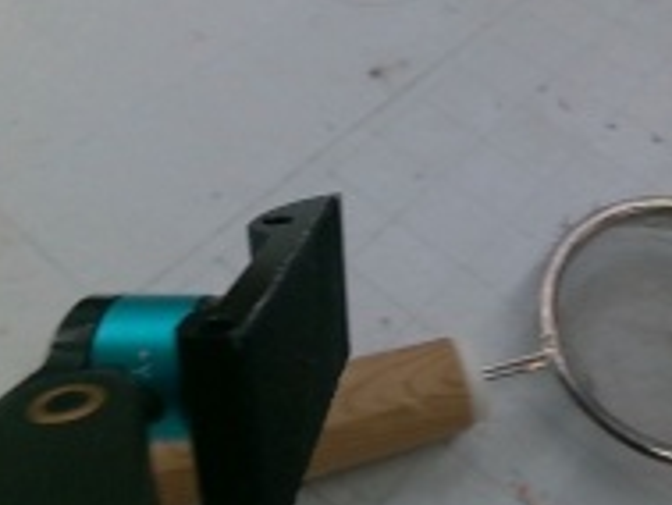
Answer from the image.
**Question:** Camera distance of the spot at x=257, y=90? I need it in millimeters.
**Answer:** Its depth is about 239 millimeters.

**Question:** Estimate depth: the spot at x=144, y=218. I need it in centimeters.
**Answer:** About 21.2 centimeters from the camera.

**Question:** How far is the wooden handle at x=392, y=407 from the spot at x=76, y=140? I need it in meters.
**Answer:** approx 0.123 meters

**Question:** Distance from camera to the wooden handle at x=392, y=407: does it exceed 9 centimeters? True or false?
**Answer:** true

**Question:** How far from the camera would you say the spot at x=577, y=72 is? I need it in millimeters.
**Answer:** 243 millimeters or so.

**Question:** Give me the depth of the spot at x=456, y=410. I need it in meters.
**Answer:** Maybe 0.165 meters.

